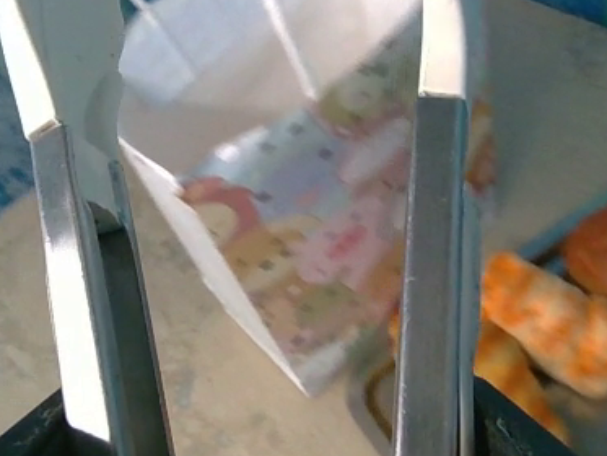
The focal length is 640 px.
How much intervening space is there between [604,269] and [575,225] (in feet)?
0.169

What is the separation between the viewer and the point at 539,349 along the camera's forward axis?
0.429 m

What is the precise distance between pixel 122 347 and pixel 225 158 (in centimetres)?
19.5

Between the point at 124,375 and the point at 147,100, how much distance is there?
29.3cm

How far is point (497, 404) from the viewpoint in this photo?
0.274 ft

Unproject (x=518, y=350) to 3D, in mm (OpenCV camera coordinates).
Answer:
(138, 79, 426)

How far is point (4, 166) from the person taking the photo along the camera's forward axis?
727 mm

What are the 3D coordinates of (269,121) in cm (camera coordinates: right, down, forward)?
(-2.5, -7.7, 45.5)

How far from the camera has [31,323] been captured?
58.7 cm

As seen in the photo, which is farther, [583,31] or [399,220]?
[583,31]

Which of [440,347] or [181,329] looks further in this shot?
[181,329]

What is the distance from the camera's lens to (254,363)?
1.678 feet

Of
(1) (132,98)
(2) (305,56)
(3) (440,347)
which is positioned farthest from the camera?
(2) (305,56)

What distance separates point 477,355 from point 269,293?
14.8 centimetres

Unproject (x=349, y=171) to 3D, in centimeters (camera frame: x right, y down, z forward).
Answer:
(2.3, -2.9, 32.5)

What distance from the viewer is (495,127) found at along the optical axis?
0.588 m

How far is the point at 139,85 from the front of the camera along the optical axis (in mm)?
351

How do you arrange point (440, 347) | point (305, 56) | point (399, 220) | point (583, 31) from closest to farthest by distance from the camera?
1. point (440, 347)
2. point (399, 220)
3. point (305, 56)
4. point (583, 31)

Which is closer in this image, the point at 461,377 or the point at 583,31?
the point at 461,377

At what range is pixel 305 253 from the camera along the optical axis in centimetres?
34.8

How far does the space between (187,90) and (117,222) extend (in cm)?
30.2

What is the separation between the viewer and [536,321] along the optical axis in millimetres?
431

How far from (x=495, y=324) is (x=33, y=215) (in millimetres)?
484
